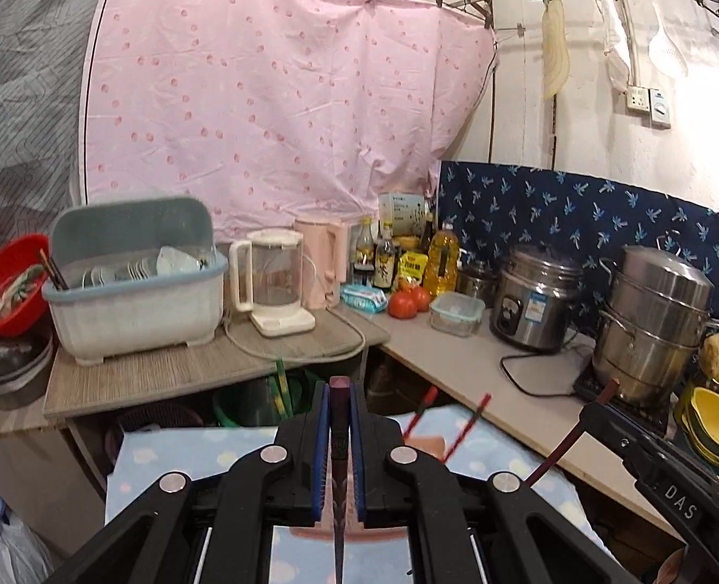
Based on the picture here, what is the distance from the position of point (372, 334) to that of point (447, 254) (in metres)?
0.406

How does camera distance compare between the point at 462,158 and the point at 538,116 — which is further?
the point at 462,158

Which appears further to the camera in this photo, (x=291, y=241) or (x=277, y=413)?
(x=277, y=413)

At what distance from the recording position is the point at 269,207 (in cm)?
93.8

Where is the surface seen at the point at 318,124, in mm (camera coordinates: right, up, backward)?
(-120, 523, -934)

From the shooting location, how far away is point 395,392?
0.999 meters

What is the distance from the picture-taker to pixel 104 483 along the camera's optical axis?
0.497m

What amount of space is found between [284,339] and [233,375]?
0.179 meters

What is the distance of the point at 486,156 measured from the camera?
1.238 meters

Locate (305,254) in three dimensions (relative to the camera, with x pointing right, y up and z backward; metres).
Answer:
(-0.141, 0.101, -0.864)

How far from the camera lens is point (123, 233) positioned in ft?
2.132

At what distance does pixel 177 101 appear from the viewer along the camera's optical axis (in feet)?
2.130

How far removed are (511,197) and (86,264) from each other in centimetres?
135.3

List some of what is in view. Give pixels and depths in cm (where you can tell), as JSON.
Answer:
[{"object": "red bowl", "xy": [11, 283]}, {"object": "dark red chopstick", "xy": [340, 520]}, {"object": "dish bin", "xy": [134, 289], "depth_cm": 51.1}, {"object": "blue dotted cloth", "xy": [209, 466], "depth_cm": 43.4}, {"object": "lidded container", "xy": [457, 310], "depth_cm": 92.0}, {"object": "glass kettle", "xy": [274, 283]}]

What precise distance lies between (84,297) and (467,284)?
111.5cm

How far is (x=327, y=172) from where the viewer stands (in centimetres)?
101.4

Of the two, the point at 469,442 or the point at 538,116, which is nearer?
the point at 469,442

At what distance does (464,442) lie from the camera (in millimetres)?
556
